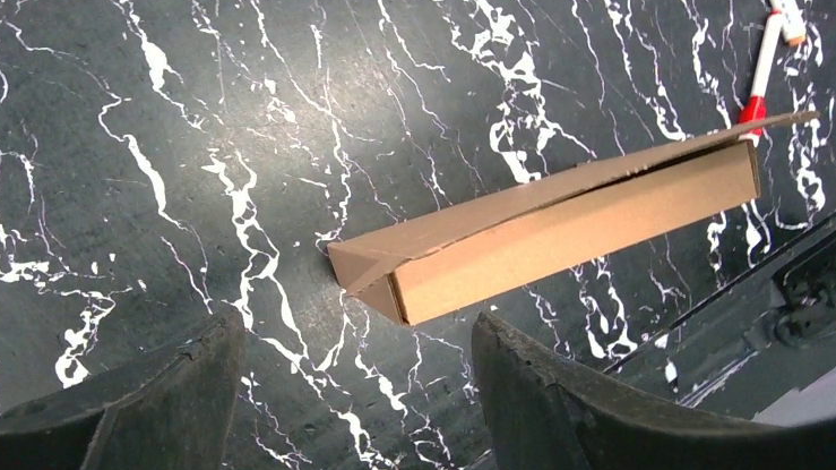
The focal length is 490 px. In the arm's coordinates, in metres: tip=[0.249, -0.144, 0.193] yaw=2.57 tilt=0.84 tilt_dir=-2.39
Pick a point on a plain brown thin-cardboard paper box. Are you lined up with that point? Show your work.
Plain brown thin-cardboard paper box: at (441, 261)
Spot straight below the gripper: (288, 259)
Offset right in the image ≈ 0.048 m
Offset up in the image ≈ 0.010 m
Image right, in the arm's axes = (cos(yaw), sin(yaw)) = (cos(2.57), sin(2.57)) = (-0.841, 0.541)
Image up, in the arm's axes = (-sin(yaw), cos(yaw)) = (-0.541, -0.841)
Move = offset right × image right + offset up × image up = 0.048 × (-0.841, 0.541) + 0.010 × (-0.541, -0.841) = (-0.046, 0.018) m
Target = tip + move = (0.249, -0.144) + (-0.046, 0.018) = (0.203, -0.126) m
Length of the move = √((-0.046)² + 0.018²) = 0.049 m
Lined up (within 0.02 m)? 0.049 ≥ 0.02, so no
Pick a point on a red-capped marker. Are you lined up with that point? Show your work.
Red-capped marker: at (761, 83)
Spot straight below the gripper: (288, 259)
Offset right in the image ≈ 0.383 m
Offset up in the image ≈ 0.140 m
Image right, in the arm's axes = (cos(yaw), sin(yaw)) = (cos(2.57), sin(2.57)) = (-0.841, 0.541)
Image up, in the arm's axes = (-sin(yaw), cos(yaw)) = (-0.541, -0.841)
Move = offset right × image right + offset up × image up = 0.383 × (-0.841, 0.541) + 0.140 × (-0.541, -0.841) = (-0.398, 0.089) m
Target = tip + move = (0.249, -0.144) + (-0.398, 0.089) = (-0.149, -0.055) m
Length of the move = √((-0.398)² + 0.089²) = 0.408 m
Lined up (within 0.02 m)? 0.408 ≥ 0.02, so no
